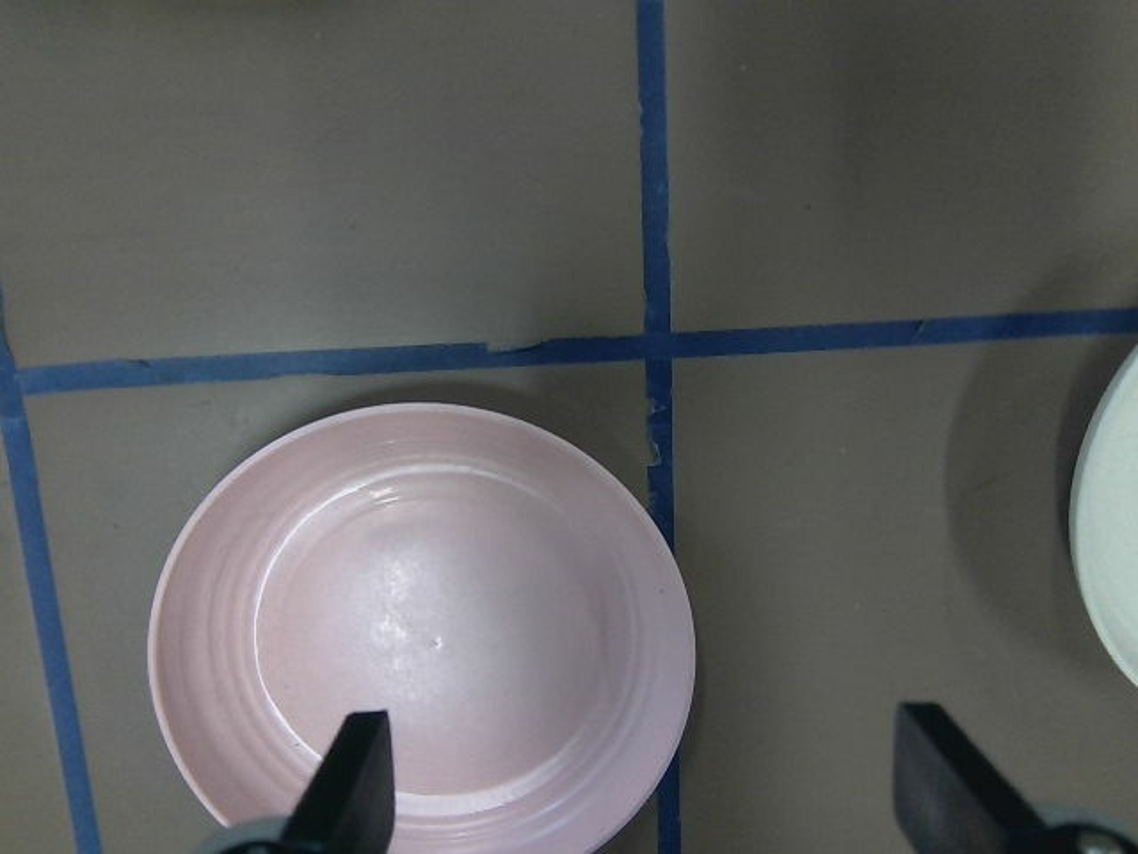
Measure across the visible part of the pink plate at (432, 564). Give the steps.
Real span: about 20.3 cm
Edges: (150, 628), (692, 628)
Apparent span = 692 - 150 = 542 px
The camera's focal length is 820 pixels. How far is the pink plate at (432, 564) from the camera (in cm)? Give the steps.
Depth = focal length * real span / apparent span = 820 * 20.3 / 542 = 30.7 cm
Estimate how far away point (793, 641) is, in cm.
34.2
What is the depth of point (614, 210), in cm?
30.4
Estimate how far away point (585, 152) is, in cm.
29.9
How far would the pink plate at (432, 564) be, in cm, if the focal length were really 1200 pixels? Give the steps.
Depth = focal length * real span / apparent span = 1200 * 20.3 / 542 = 44.9 cm
